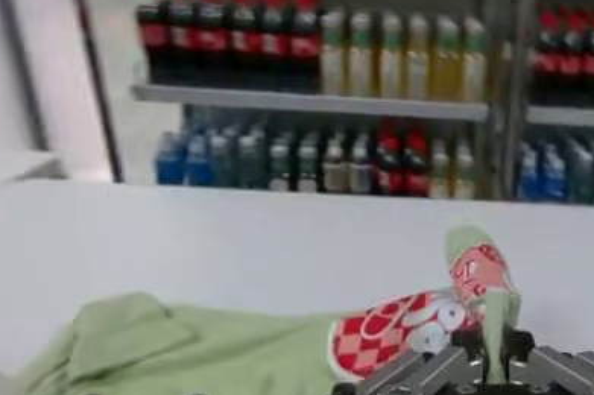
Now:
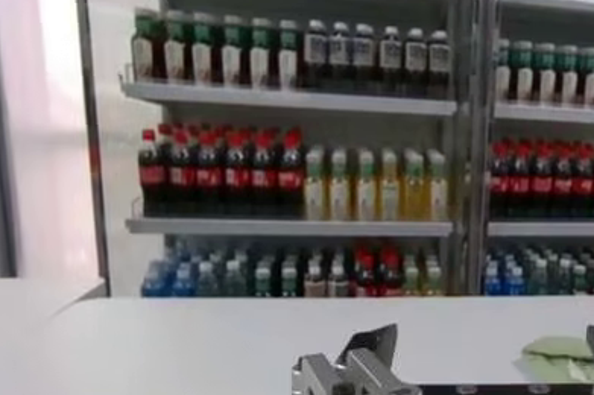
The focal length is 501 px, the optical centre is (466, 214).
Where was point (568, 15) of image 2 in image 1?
out of view
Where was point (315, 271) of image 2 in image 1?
[335, 151]
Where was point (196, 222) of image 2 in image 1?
[206, 92]
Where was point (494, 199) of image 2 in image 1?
[538, 80]
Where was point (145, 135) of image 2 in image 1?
out of view
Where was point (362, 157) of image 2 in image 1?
[387, 22]
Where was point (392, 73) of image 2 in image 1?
out of view
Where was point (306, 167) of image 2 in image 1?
[322, 33]
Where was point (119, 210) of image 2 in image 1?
[120, 74]
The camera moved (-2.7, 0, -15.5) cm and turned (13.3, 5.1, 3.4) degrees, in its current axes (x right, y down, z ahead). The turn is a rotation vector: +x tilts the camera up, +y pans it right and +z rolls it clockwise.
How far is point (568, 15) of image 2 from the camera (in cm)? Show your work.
Same point in image 1: out of view, so can't triangulate
Depth ≈ 158.6 cm
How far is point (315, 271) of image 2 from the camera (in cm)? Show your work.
Same point in image 1: (335, 151)
Lens distortion: small
With the camera's turn undone = (335, 151) rotated by (-13.3, -5.1, -3.4) degrees = (286, 277)
Shift in x = 286 − 315 = -29 px
Pixels from centre = 286 − 466 = -180 px
Depth = (focal length × move right − pixels from centre × move ahead) ÷ shift = (501 × (-2.7) − (-180) × (-15.5)) ÷ (-29) = (-1352.7 − 2790) ÷ (-29) = -4142.7 ÷ (-29) = 142.9 cm
